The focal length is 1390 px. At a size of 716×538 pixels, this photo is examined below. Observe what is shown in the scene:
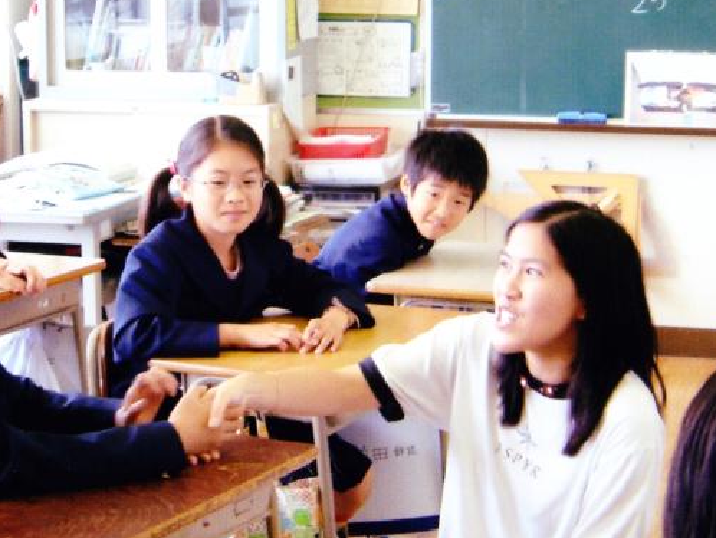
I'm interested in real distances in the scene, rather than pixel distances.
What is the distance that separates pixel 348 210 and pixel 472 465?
3.25 meters

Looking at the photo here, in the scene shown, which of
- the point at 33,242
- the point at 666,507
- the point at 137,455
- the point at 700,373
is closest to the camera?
the point at 666,507

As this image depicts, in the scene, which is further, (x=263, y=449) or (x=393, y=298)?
(x=393, y=298)

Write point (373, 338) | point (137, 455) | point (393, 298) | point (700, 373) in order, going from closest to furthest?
point (137, 455)
point (373, 338)
point (393, 298)
point (700, 373)

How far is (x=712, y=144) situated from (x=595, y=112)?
444 millimetres

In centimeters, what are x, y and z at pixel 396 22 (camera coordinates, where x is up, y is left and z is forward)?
(98, -15, 551)

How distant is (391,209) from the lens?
347 centimetres

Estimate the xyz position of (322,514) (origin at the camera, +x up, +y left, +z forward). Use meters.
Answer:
(-0.44, 0.06, 2.46)

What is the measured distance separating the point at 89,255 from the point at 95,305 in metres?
0.17

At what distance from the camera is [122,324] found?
2.60m

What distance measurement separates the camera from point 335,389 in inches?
79.8

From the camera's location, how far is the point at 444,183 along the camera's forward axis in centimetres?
338

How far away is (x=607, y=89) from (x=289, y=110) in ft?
3.92

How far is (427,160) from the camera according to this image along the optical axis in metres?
3.40

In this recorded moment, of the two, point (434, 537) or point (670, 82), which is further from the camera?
point (670, 82)

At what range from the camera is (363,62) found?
5.57 metres

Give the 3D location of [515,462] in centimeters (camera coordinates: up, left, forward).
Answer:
(-26, -21, 187)

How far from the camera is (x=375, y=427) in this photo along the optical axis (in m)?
2.86

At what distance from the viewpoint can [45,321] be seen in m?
3.41

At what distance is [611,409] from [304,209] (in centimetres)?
324

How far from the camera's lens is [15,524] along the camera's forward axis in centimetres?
171

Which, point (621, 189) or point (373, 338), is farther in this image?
point (621, 189)

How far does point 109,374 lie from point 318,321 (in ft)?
1.38
